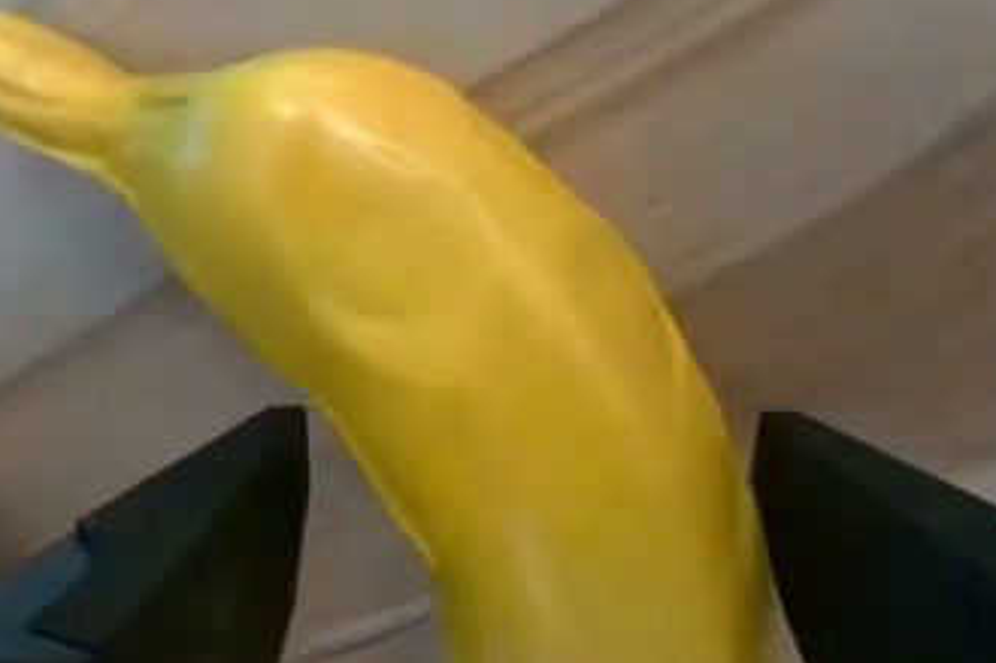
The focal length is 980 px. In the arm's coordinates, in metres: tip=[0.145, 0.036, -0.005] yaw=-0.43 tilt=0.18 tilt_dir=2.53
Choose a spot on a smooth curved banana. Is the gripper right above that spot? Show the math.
Smooth curved banana: at (455, 389)
Going straight down, the gripper lands at: (550, 458)
Gap right in the image ≈ -0.008 m
Gap up in the image ≈ 0.014 m
Image right, in the arm's axes = (cos(yaw), sin(yaw)) = (cos(-0.43), sin(-0.43)) = (0.909, -0.417)
Image up, in the arm's axes = (-sin(yaw), cos(yaw)) = (0.417, 0.909)
Move = gap right · image right + gap up · image up = -0.008 · (0.909, -0.417) + 0.014 · (0.417, 0.909) = (-0.001, 0.016) m
New position = tip + move = (0.145, 0.036) + (-0.001, 0.016) = (0.144, 0.052) m
Distance to move = √((-0.001)² + 0.016²) = 0.016 m
Lined up (within 0.02 m)? 0.016 < 0.02, so yes
